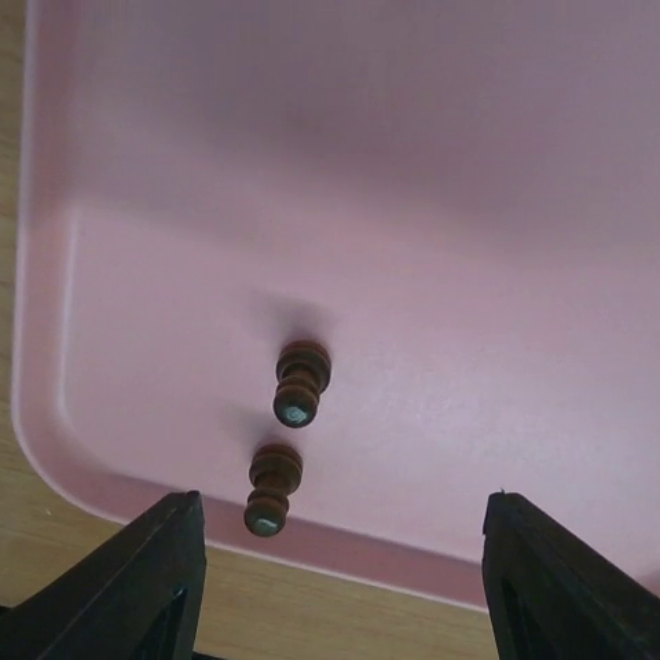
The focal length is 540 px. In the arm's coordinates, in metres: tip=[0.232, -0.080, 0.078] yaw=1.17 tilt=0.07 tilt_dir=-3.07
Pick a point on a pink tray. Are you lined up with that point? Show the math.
Pink tray: pixel (516, 205)
Going straight down, the gripper lands at: (352, 370)
Error right in the image: about 0.042 m
Error up in the image: about 0.048 m
Image right, in the arm's axes = (cos(yaw), sin(yaw)) = (cos(1.17), sin(1.17)) = (0.390, 0.921)
Image up, in the arm's axes = (-sin(yaw), cos(yaw)) = (-0.921, 0.390)
Move = error right * image right + error up * image up = 0.042 * (0.390, 0.921) + 0.048 * (-0.921, 0.390) = (-0.028, 0.057) m
Target = tip + move = (0.232, -0.080) + (-0.028, 0.057) = (0.204, -0.023) m
Length of the move = sqrt((-0.028)^2 + 0.057^2) = 0.064 m
Lined up (within 0.02 m)? 0.064 >= 0.02, so no
